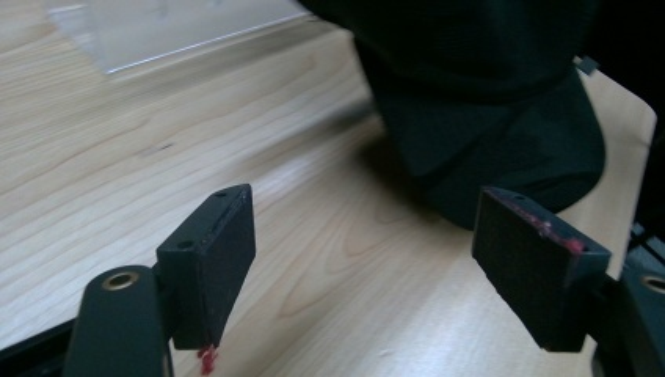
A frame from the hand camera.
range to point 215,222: 76 mm.
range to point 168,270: 66 mm.
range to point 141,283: 62 mm.
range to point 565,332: 72 mm.
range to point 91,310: 56 mm.
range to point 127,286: 61 mm.
